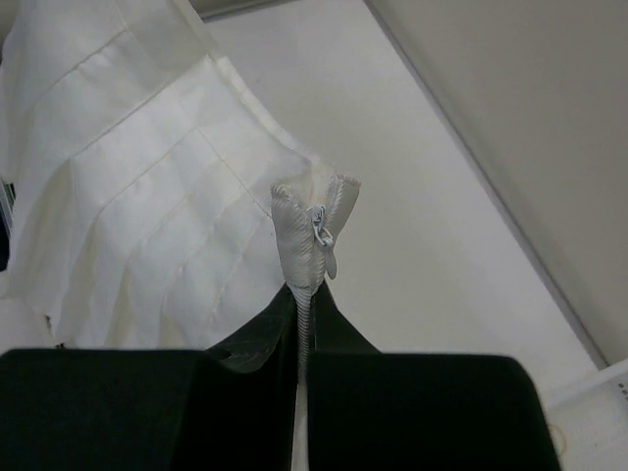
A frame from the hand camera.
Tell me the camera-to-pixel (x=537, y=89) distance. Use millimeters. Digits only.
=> 537
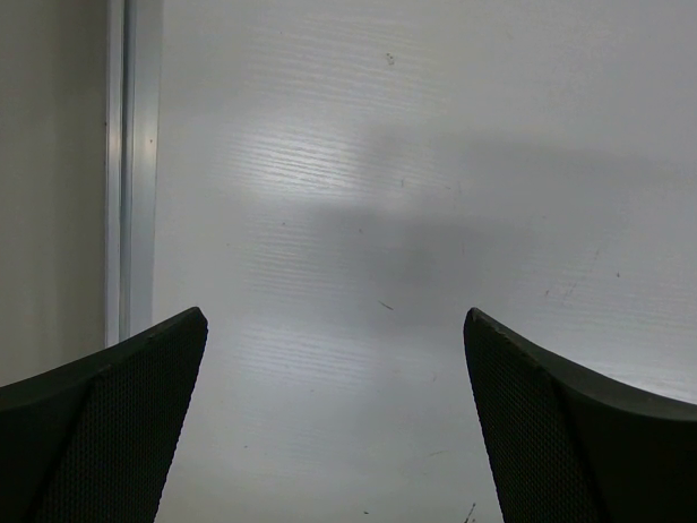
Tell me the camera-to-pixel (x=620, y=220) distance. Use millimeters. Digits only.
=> 305
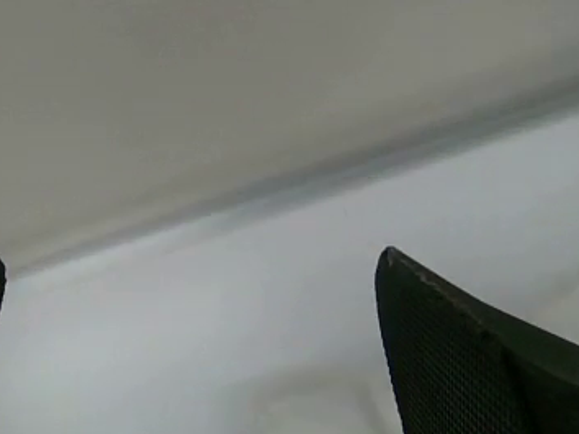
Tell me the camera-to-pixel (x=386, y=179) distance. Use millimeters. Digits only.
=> 592
